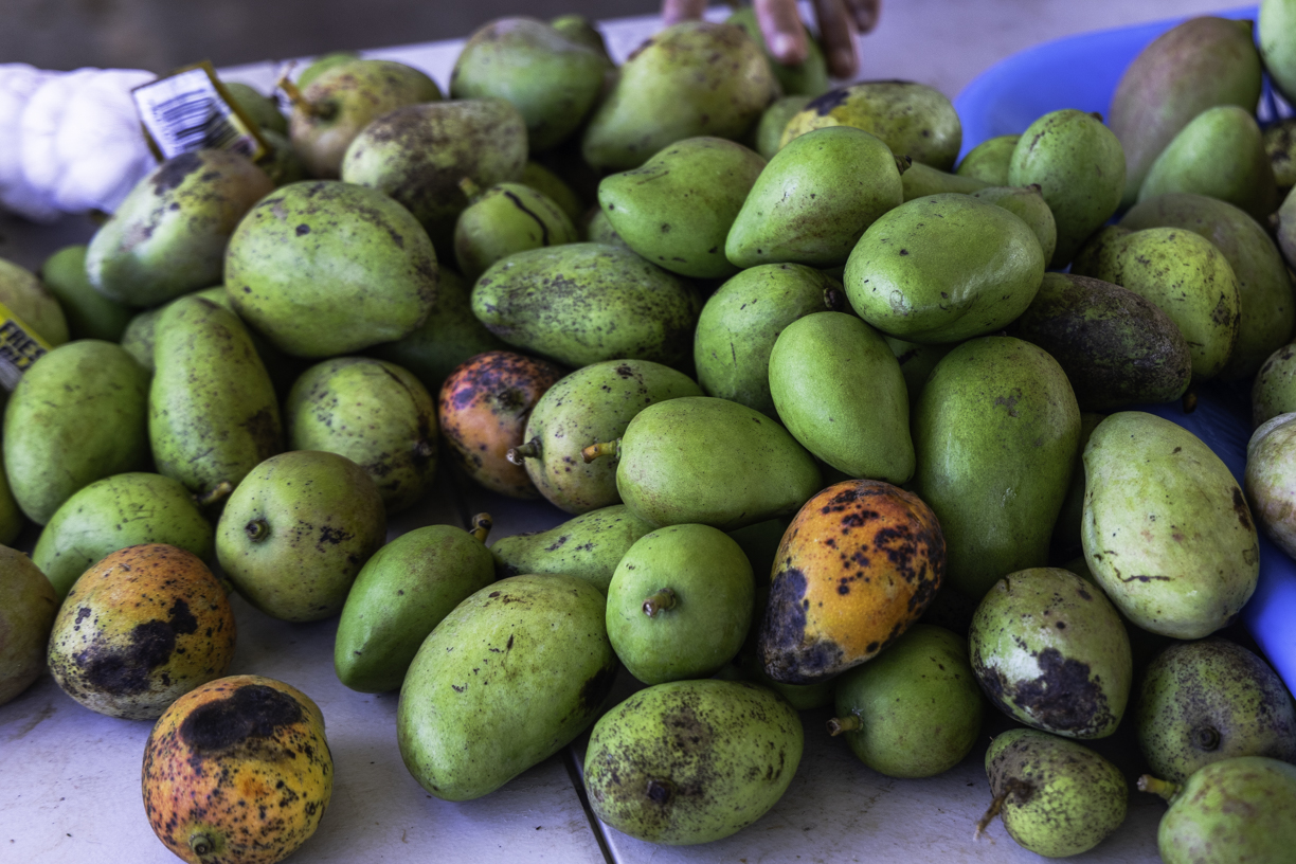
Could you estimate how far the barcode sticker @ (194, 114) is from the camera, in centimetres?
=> 84.7
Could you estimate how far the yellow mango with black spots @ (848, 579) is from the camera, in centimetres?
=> 54.8
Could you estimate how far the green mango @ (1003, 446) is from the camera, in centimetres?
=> 59.5
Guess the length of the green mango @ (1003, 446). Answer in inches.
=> 4.4
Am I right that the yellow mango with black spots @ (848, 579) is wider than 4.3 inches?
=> nope
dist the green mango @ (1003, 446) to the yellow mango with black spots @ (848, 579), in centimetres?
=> 9.7
